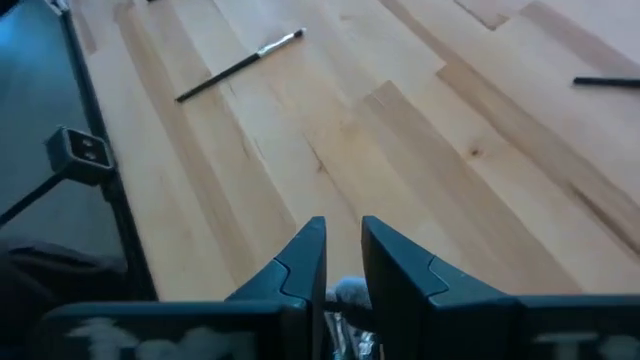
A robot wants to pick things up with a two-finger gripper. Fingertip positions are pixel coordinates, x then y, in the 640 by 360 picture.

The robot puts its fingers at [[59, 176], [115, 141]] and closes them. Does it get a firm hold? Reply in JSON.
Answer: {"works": true}

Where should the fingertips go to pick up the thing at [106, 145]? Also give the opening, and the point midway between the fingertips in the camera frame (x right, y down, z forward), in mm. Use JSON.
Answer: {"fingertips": [[83, 127], [93, 194]], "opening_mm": 88, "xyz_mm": [-236, -20, 332]}

